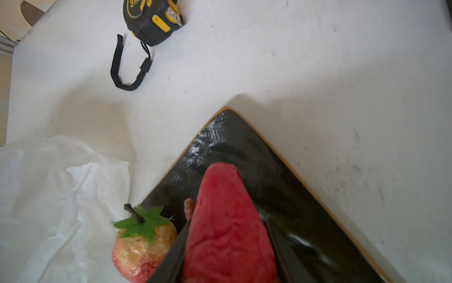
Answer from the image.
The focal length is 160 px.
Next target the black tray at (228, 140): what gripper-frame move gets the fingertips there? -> left by 0.000 m, up by 0.027 m, forward by 0.053 m
